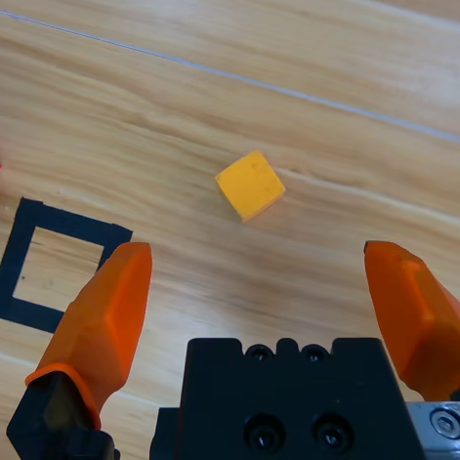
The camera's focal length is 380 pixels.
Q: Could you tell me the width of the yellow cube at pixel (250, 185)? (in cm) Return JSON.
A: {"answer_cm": 4.1}
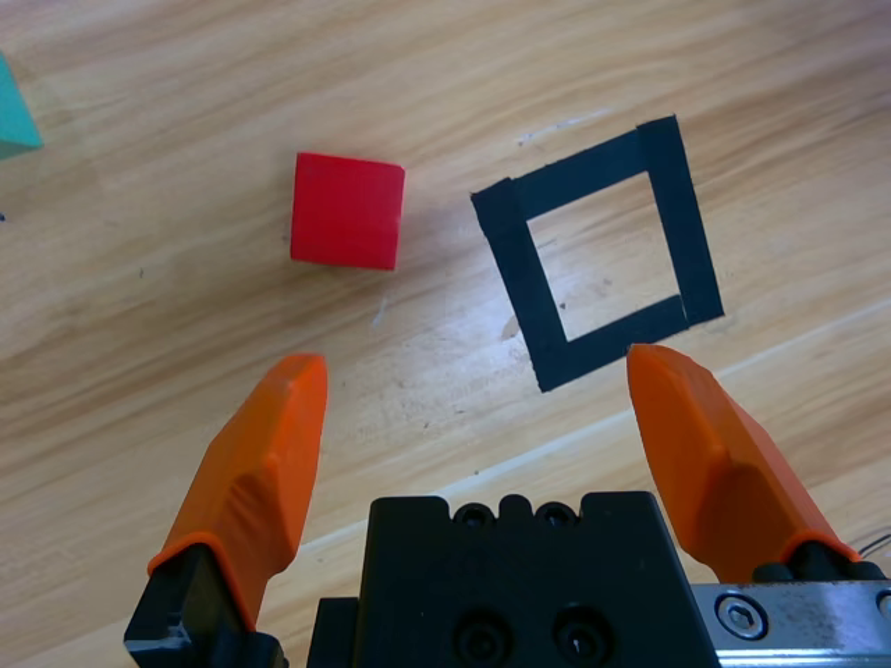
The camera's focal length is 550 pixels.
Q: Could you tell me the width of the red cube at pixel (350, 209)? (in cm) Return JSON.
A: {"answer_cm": 4.0}
